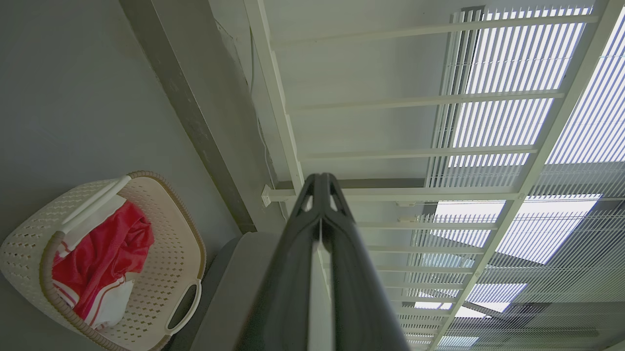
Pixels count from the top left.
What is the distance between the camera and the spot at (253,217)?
93.2 cm.

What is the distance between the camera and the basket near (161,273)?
51.6 cm.

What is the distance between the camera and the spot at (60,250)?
31.1 cm.

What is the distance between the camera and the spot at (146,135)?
56.1 cm.

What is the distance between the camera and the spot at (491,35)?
79.4 cm.

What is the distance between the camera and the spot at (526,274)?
147.2 cm.

